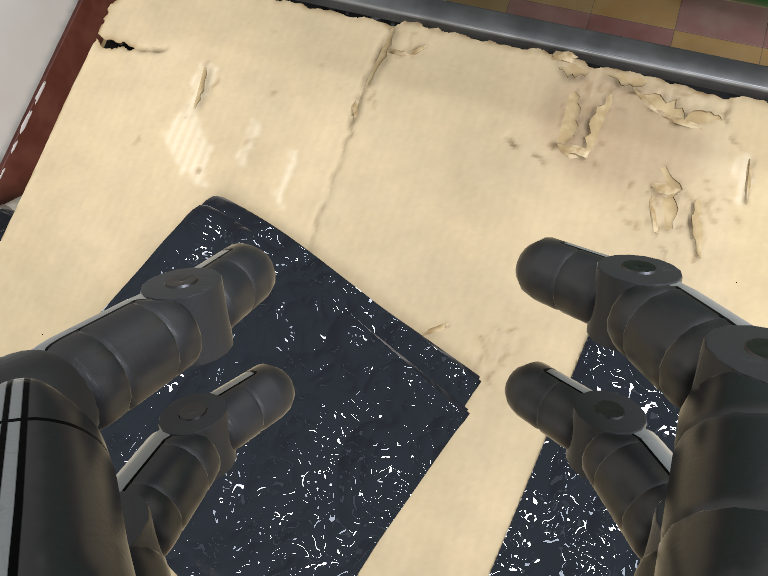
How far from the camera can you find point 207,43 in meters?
0.396

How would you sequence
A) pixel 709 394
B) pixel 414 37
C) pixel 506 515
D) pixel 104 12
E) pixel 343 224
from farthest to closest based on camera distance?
1. pixel 104 12
2. pixel 414 37
3. pixel 343 224
4. pixel 506 515
5. pixel 709 394

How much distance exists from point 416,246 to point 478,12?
0.186 meters

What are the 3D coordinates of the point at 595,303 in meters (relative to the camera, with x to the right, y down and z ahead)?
(0.045, 0.003, 0.106)

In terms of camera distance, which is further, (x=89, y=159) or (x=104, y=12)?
(x=104, y=12)

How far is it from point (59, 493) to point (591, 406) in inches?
4.27

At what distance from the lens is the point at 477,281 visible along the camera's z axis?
1.109 ft

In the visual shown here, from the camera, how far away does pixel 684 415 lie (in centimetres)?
7.0

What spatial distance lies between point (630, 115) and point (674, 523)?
0.361 metres

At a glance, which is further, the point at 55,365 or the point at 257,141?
the point at 257,141

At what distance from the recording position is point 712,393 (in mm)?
68

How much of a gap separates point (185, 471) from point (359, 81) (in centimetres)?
33.3

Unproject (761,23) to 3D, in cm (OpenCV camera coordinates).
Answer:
(89.5, -62.7, 118.4)

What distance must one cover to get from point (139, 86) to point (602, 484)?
425mm

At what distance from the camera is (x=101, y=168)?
15.06 inches

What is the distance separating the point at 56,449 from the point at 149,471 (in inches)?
1.97

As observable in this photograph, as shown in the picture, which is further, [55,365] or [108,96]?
[108,96]

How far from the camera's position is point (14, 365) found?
0.076 meters

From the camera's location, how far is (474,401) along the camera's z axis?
323 millimetres

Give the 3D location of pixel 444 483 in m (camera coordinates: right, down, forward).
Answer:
(0.038, 0.123, 0.314)

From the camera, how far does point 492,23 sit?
1.218 feet

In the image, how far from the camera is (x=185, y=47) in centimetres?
39.7

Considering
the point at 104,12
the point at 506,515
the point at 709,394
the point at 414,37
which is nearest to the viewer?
the point at 709,394
